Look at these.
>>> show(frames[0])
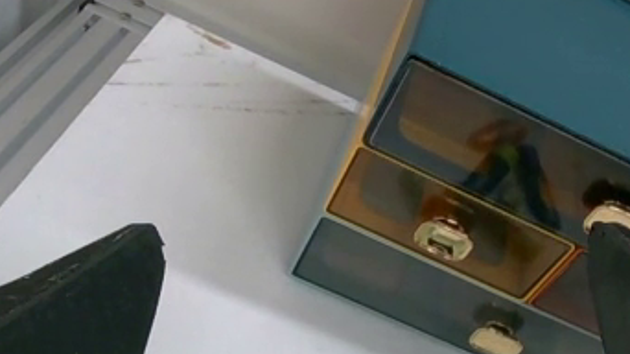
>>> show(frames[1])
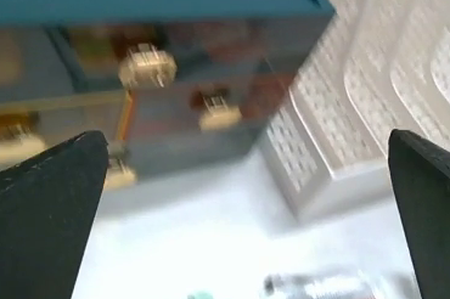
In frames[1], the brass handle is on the left.
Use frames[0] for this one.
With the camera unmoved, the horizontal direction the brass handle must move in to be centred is left.
